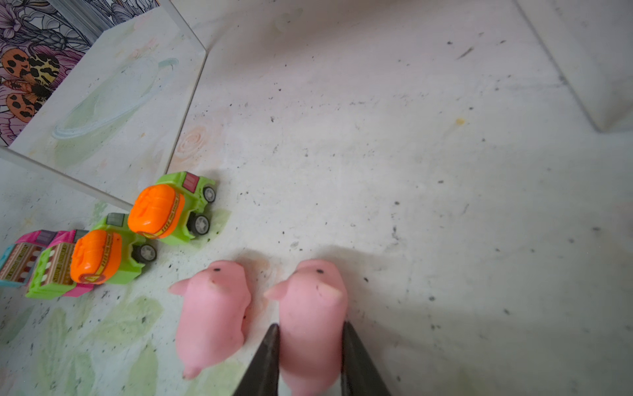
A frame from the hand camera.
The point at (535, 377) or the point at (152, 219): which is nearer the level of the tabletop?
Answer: The point at (535, 377).
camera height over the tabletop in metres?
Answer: About 0.111 m.
